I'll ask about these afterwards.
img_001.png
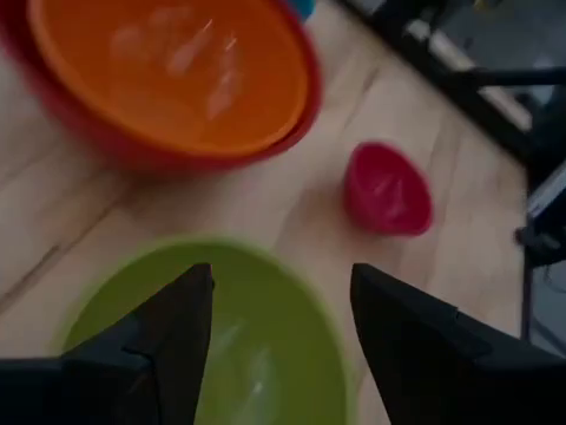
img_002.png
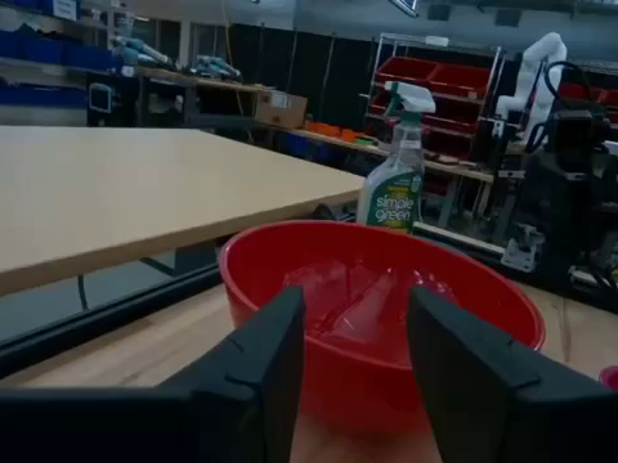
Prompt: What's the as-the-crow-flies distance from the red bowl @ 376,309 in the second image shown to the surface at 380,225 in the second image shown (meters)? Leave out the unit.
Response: 0.295

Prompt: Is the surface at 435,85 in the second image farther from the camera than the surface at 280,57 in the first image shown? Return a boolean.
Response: true

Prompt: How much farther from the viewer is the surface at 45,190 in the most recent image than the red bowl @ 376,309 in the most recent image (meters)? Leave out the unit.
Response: 0.199

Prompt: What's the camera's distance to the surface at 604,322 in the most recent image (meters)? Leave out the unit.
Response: 0.577

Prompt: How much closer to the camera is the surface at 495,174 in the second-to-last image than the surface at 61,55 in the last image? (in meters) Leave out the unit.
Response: 2.978

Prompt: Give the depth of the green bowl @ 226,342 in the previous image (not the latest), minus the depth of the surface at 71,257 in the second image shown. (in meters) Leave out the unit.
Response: -0.143

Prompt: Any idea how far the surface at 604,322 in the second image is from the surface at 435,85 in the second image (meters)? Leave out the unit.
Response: 3.888

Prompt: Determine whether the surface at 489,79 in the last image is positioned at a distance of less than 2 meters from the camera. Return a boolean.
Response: false

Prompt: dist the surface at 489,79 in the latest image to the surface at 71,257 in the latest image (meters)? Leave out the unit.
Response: 4.114

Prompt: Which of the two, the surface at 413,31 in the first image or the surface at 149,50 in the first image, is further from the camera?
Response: surface at 413,31 in the first image

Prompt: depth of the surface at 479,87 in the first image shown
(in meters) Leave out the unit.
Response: 0.660

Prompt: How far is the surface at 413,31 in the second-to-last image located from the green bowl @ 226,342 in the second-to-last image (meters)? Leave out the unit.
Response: 0.613

